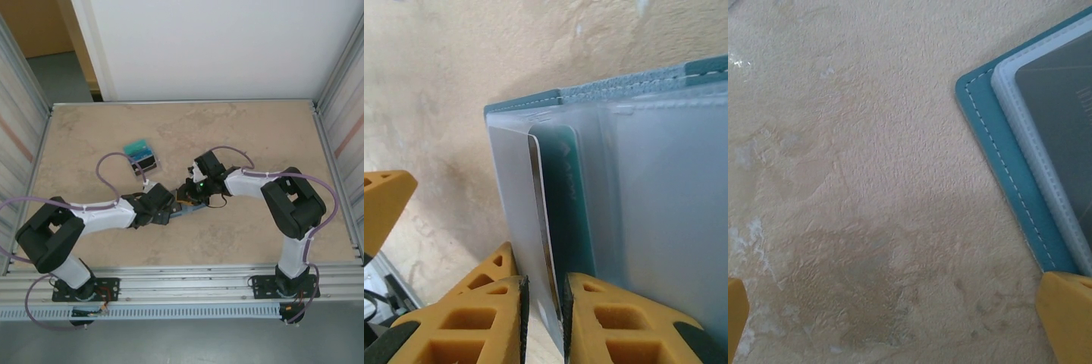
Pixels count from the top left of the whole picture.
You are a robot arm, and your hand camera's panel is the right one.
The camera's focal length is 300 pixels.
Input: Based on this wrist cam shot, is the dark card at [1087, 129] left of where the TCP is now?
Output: no
